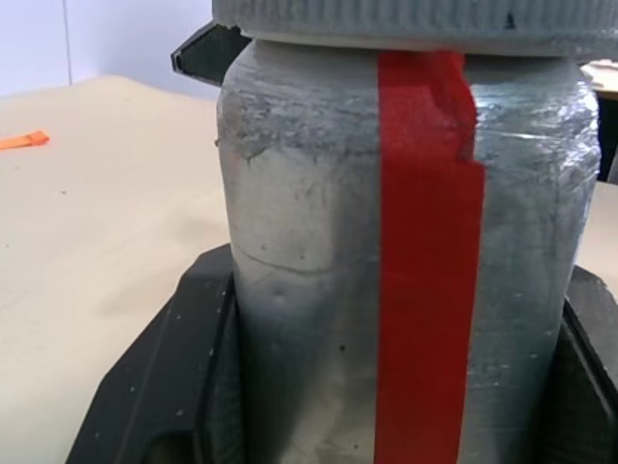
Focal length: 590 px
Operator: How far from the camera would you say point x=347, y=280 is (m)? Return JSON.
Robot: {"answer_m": 0.062}
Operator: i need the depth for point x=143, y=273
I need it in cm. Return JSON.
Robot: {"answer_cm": 38.0}
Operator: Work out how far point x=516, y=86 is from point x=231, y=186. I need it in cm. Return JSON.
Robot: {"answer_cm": 3.3}
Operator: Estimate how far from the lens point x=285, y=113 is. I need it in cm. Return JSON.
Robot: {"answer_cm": 6.1}
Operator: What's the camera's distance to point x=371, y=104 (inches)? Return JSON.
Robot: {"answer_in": 2.3}
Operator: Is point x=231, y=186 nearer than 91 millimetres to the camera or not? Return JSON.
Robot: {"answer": true}
